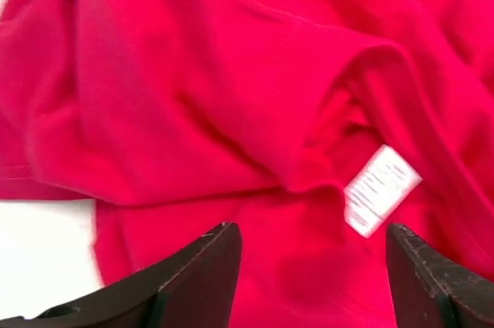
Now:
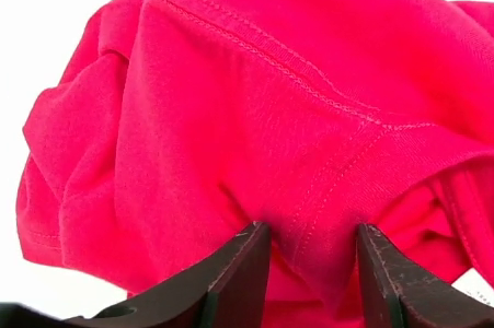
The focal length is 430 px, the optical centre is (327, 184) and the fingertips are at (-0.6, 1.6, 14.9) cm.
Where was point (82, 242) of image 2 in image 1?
[52, 160]
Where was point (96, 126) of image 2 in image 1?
[49, 56]
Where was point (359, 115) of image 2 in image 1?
[294, 16]
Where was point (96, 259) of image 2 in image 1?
[68, 174]
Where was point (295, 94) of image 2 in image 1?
[242, 4]
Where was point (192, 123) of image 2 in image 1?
[150, 40]
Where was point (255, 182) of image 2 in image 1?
[212, 85]
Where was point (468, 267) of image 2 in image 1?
[384, 146]
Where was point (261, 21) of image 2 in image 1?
out of view
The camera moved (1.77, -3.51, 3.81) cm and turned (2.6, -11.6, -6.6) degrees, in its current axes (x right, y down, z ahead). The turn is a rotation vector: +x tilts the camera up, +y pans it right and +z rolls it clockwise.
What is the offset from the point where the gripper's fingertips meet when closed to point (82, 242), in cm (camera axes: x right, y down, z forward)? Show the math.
In image 1: (52, 160)
Lens distortion: small
Corrected for the turn = (52, 160) rotated by (-2.6, 11.6, 6.6) degrees = (165, 157)
Parallax in y = 157 - 242 = -85 px
Pixels from centre = 157 - 184 = -27 px
Depth = (focal length × move down - pixels from centre × move ahead) / parallax = (430 × (-3.51) - (-27) × 3.81) / (-85) = (-1509.3 - (-102.87)) / (-85) = -1406.43 / (-85) = 16.5 cm
Right of the camera = (x - centre x) × depth / focal length = (82 - 327) × 16.5 / 430 = -9.4 cm
Down from the camera = (y - centre y) × depth / focal length = (242 - 184) × 16.5 / 430 = 2.2 cm
From the fingertips = (right, down, depth) - fingertips = (-9.4, 2.2, 16.5) - (-0.6, 1.6, 14.9) = (-8.8, 0.6, 1.6) cm
Is that point where the fingertips would close? no
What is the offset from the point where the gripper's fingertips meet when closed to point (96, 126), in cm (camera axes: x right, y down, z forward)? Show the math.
In image 1: (49, 56)
Lens distortion: small
Corrected for the turn = (49, 56) rotated by (-2.6, 11.6, 6.6) degrees = (175, 65)
Parallax in x = 175 - 96 = 79 px
Pixels from centre = 175 - 327 = -152 px
Depth = (focal length × move right - pixels from centre × move ahead) / parallax = (430 × 1.77 - (-152) × 3.81) / 79 = (761.1 - (-579.12)) / 79 = 1340.22 / 79 = 17.0 cm
Right of the camera = (x - centre x) × depth / focal length = (96 - 327) × 17.0 / 430 = -9.1 cm
Down from the camera = (y - centre y) × depth / focal length = (126 - 184) × 17.0 / 430 = -2.3 cm
From the fingertips = (right, down, depth) - fingertips = (-9.1, -2.3, 17.0) - (-0.6, 1.6, 14.9) = (-8.5, -3.9, 2.1) cm
Is that point where the fingertips would close? no
